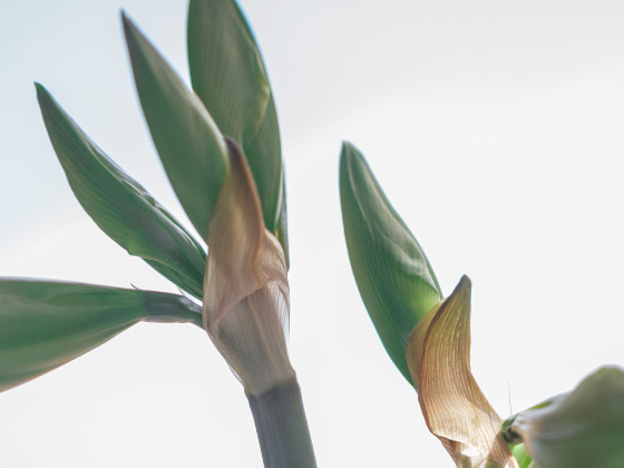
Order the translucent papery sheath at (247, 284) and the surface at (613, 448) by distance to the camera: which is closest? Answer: surface at (613, 448)
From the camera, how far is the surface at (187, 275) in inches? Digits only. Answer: 13.8
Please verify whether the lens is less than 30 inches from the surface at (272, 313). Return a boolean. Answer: True
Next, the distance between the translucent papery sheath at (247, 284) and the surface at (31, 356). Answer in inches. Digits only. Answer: 2.9
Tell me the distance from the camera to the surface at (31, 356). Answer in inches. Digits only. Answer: 12.9
